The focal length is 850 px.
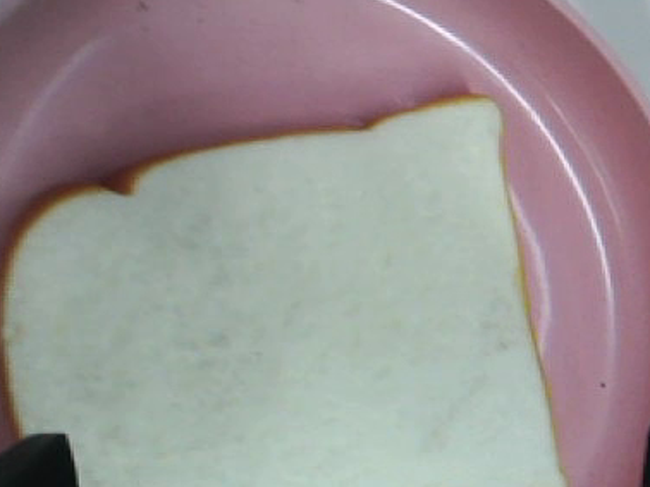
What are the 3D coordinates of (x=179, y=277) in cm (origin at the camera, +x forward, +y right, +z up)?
(19.2, -3.3, -0.8)

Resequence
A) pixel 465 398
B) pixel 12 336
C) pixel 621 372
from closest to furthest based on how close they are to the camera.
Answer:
pixel 12 336, pixel 465 398, pixel 621 372

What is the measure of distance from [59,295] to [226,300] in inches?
1.41

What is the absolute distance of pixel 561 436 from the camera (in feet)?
0.800

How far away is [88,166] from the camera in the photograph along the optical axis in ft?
0.673

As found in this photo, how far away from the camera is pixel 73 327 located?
0.609 feet

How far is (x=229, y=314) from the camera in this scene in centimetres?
19.4

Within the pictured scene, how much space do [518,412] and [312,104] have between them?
3.82 inches

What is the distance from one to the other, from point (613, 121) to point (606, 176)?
17 millimetres

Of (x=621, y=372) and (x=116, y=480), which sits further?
(x=621, y=372)

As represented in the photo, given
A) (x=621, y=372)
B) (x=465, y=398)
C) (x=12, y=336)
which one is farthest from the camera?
(x=621, y=372)

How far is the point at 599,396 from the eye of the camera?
0.245 m

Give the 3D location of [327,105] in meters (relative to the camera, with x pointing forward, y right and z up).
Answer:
(0.227, 0.001, 0.037)

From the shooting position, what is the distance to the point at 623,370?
24.3 centimetres

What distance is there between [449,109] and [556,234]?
2.18 inches

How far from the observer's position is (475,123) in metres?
0.217

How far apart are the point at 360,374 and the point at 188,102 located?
0.262 ft

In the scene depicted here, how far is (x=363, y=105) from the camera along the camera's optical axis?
0.230 metres

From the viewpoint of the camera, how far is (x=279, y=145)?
0.653 ft

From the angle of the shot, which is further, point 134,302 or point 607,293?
point 607,293

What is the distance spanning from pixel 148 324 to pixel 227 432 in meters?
0.031

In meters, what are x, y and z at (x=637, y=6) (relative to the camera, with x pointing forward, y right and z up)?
(0.267, 0.098, 0.075)
